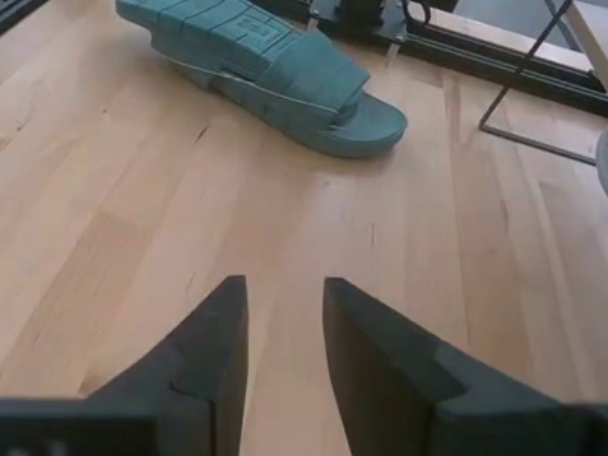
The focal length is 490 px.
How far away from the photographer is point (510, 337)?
38.9 centimetres

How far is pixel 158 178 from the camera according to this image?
388 mm

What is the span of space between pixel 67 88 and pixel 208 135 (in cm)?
13.9

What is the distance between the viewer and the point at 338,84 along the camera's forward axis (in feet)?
1.530

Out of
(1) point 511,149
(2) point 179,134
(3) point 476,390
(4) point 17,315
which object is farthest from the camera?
(1) point 511,149

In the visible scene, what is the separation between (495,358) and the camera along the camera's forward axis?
37.0cm

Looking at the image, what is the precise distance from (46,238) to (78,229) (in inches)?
0.89

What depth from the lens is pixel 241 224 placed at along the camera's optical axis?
0.381 metres

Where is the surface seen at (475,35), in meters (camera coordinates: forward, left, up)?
(0.729, -0.236, 0.270)

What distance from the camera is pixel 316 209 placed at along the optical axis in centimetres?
41.9

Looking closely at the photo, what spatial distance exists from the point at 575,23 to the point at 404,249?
10.06 inches

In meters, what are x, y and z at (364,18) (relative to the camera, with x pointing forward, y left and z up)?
(0.641, -0.075, 0.265)

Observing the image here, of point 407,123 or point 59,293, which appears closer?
point 59,293

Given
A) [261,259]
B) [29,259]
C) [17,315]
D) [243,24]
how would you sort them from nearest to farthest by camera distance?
[17,315], [29,259], [261,259], [243,24]

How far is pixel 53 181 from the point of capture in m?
0.352

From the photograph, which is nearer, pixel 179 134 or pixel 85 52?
pixel 179 134

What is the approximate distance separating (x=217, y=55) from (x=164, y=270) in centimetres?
22.9

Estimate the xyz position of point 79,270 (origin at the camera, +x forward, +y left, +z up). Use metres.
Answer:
(0.309, 0.149, -0.028)

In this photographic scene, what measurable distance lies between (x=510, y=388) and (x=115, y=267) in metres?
0.296

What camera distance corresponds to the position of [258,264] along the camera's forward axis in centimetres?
36.1

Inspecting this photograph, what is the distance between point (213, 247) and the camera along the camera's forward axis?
35.7 centimetres

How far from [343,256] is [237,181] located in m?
0.108

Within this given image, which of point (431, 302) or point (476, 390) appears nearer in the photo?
point (476, 390)
